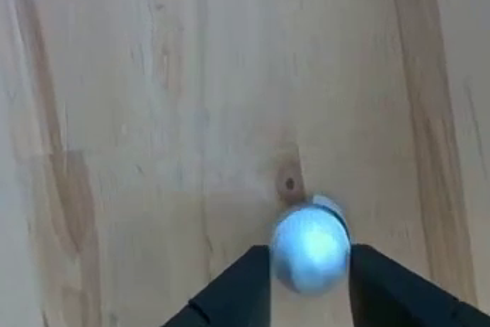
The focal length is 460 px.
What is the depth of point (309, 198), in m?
0.133
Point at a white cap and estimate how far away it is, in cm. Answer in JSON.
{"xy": [309, 247], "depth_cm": 10.8}
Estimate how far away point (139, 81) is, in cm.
13.6
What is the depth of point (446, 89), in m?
0.126
